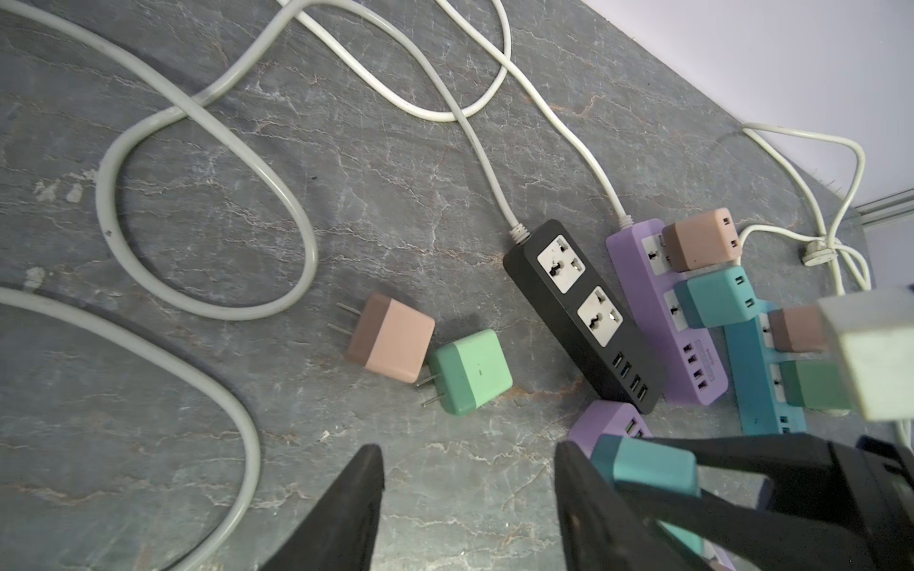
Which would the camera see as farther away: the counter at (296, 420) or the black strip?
black strip
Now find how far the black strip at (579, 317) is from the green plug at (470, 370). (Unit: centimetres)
9.6
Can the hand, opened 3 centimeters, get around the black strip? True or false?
false
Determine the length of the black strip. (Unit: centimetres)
15.8
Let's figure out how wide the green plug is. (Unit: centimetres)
5.0
